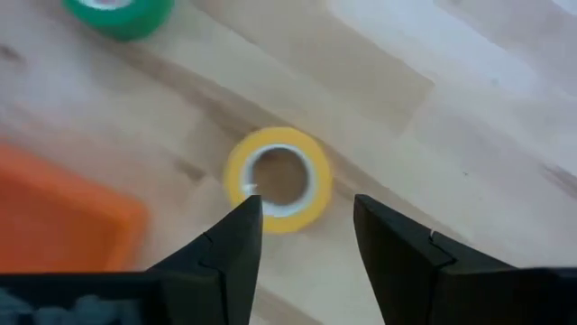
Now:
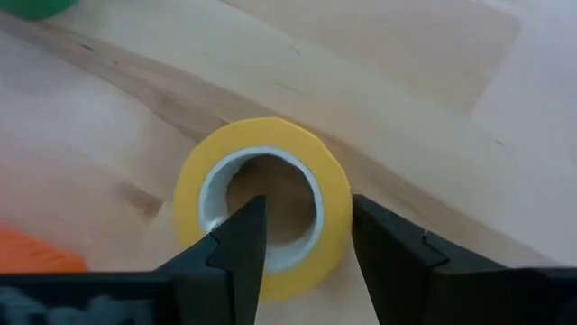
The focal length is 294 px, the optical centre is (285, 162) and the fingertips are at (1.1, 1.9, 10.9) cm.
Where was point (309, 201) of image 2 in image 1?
[304, 179]
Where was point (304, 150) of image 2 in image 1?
[308, 147]
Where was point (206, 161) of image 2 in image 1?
[250, 149]
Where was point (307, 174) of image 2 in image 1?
[307, 161]
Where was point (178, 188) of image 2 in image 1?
[226, 167]
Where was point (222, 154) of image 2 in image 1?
[260, 146]
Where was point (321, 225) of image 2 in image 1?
[314, 191]
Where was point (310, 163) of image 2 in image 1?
[311, 155]
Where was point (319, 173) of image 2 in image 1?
[315, 161]
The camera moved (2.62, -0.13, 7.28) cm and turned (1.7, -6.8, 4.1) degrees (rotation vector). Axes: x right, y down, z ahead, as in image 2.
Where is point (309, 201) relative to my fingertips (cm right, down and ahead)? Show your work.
In image 1: (304, 179)
Lens distortion: small
Corrected for the turn = (304, 179) rotated by (-1.7, 6.8, -4.1) degrees = (341, 185)
Shift in x = 341 - 309 = 32 px
Pixels from centre = 341 - 285 = 56 px
Depth = (focal length × move right - pixels from centre × move ahead) / shift = (294 × 2.62 - 56 × 7.28) / 32 = (770.28 - 407.68) / 32 = 362.6 / 32 = 11.3 cm
Right of the camera = (x - centre x) × depth / focal length = (309 - 285) × 11.3 / 294 = 0.9 cm
Down from the camera = (y - centre y) × depth / focal length = (201 - 162) × 11.3 / 294 = 1.5 cm
Offset = (right, down, depth) - fingertips = (0.9, 1.5, 11.3) - (1.1, 1.9, 10.9) = (-0.2, -0.4, 0.4) cm
Between the fingers? yes
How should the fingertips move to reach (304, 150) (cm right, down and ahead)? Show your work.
In image 1: (308, 147)
Lens distortion: small
Corrected for the turn = (308, 147) rotated by (-1.7, 6.8, -4.1) degrees = (343, 153)
Shift in x = 343 - 304 = 39 px
Pixels from centre = 343 - 285 = 58 px
Depth = (focal length × move right - pixels from centre × move ahead) / shift = (294 × 2.62 - 58 × 7.28) / 39 = (770.28 - 422.24) / 39 = 348.04 / 39 = 8.9 cm
Right of the camera = (x - centre x) × depth / focal length = (304 - 285) × 8.9 / 294 = 0.6 cm
Down from the camera = (y - centre y) × depth / focal length = (150 - 162) × 8.9 / 294 = -0.4 cm
Offset = (right, down, depth) - fingertips = (0.6, -0.4, 8.9) - (1.1, 1.9, 10.9) = (-0.5, -2.3, -2.0) cm
Between the fingers? no
